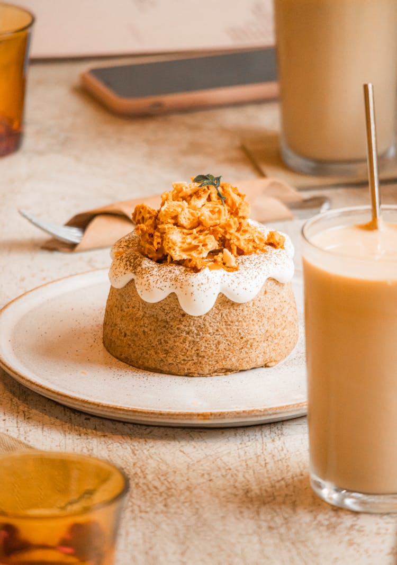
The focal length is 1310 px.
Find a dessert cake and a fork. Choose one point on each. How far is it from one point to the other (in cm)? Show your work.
Dessert cake: pixel (200, 286), depth ≈ 53.5 cm
Fork: pixel (77, 234), depth ≈ 68.9 cm
Offset across the image ≈ 7.0 cm
Depth offset = 68.9 - 53.5 = 15.4 cm
Straight-line distance = √(offset across the image² + depth offset²) = √(7.0² + 15.4²) = 16.9 cm
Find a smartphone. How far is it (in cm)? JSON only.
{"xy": [185, 83], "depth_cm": 94.0}
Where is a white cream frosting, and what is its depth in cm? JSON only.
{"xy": [200, 281], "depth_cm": 53.5}
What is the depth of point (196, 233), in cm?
54.2
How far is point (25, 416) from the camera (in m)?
0.529
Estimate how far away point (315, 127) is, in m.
0.761
